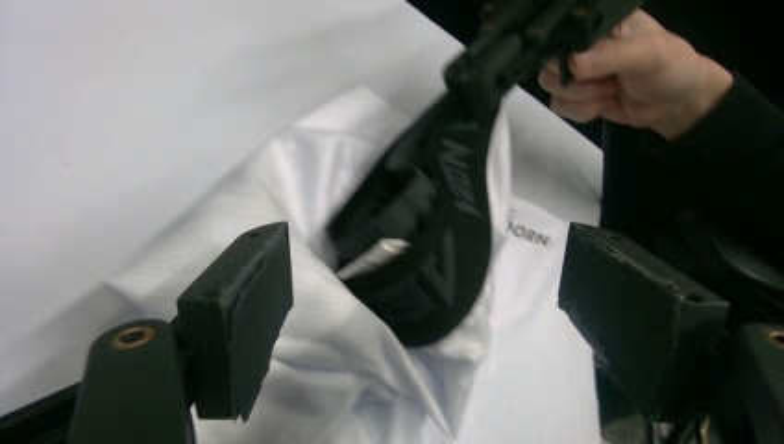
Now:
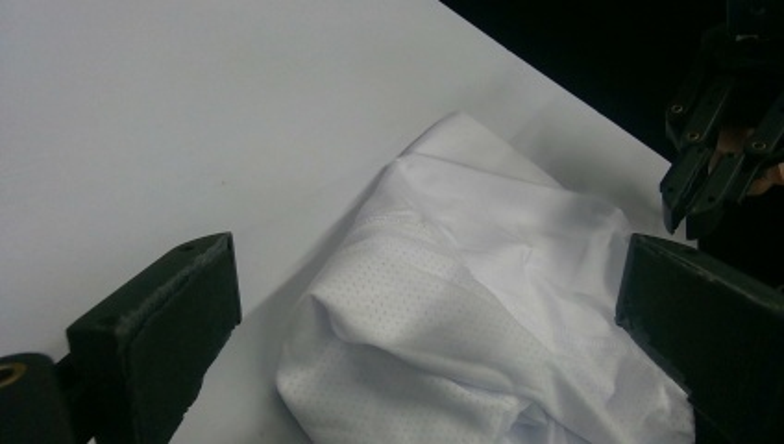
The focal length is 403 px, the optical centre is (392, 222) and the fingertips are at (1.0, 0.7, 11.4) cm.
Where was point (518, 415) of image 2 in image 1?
[362, 393]
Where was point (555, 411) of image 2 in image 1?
[390, 382]
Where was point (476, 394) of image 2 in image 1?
[308, 376]
